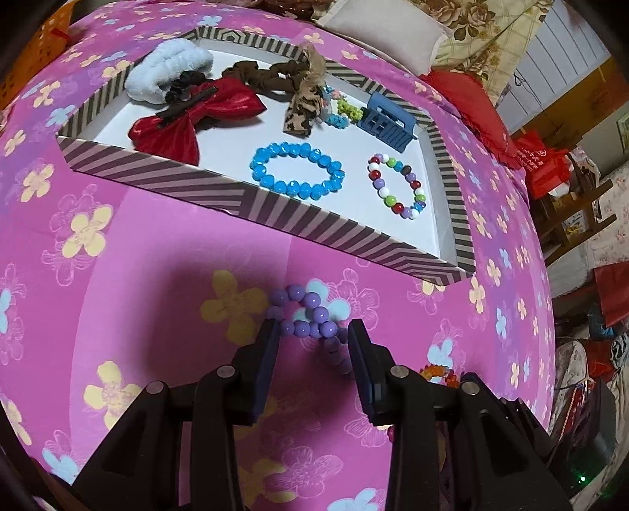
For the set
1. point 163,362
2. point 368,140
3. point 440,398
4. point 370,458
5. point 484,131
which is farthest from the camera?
point 484,131

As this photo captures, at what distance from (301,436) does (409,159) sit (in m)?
0.281

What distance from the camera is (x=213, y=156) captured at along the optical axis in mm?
146

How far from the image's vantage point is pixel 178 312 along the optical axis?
0.110 m

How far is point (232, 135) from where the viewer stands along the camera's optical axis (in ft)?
0.518

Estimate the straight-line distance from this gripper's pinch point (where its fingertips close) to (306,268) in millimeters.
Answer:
37

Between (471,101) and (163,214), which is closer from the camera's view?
(163,214)

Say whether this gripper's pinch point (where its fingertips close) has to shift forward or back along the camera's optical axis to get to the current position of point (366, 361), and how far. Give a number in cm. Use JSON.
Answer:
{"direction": "back", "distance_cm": 4.6}

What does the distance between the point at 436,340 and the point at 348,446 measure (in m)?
0.110

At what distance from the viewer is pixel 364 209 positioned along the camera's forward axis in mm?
185

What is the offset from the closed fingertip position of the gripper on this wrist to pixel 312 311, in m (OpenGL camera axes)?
(-0.001, 0.007, -0.010)

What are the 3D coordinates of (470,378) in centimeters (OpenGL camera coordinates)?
(14.4, -10.5, -17.1)

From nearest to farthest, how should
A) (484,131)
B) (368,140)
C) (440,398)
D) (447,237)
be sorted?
(440,398) → (447,237) → (368,140) → (484,131)

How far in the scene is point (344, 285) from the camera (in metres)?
0.157

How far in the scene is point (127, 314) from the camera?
9.7cm

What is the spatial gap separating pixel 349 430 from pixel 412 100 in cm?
49.5

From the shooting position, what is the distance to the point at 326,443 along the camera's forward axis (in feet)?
0.380

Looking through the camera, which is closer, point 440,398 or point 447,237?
point 440,398

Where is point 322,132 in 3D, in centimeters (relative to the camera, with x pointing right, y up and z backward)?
(0.7, 12.1, -19.8)

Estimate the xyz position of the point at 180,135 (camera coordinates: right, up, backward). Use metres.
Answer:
(-0.086, 0.082, -0.121)

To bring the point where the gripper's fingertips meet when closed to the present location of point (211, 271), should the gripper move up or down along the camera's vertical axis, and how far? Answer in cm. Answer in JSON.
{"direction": "up", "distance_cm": 3.1}

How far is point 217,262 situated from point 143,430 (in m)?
0.097

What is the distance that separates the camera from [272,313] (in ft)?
0.423

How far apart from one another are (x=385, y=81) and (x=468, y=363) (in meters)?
0.433

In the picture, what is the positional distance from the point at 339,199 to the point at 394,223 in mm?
54

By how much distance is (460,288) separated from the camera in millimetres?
211

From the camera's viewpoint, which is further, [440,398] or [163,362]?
[163,362]
